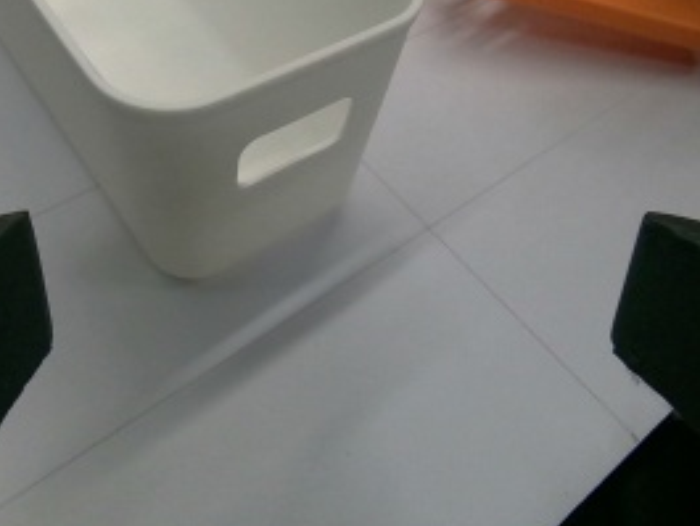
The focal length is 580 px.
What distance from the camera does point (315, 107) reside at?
15.9 centimetres

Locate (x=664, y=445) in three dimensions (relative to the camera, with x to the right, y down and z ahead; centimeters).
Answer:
(10.9, 6.4, 20.8)

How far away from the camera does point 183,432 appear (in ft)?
0.591

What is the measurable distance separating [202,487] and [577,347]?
145 millimetres

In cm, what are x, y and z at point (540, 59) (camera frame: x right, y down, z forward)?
(9.7, -10.4, 30.8)

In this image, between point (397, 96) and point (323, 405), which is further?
point (397, 96)

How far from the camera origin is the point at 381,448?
189mm

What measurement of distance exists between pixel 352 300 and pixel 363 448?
5.5cm

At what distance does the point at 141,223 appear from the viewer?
0.181m

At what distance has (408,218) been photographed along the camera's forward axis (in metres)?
0.242

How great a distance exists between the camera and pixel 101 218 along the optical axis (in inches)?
8.53

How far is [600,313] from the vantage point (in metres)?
0.232

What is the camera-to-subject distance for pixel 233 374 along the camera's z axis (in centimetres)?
19.3

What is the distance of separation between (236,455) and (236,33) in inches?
7.52

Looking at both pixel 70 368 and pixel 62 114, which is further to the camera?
pixel 62 114

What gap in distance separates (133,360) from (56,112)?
105mm

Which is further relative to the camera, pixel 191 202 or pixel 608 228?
pixel 608 228

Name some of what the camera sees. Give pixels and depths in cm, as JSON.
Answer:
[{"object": "orange case", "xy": [608, 3], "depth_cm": 29.6}]
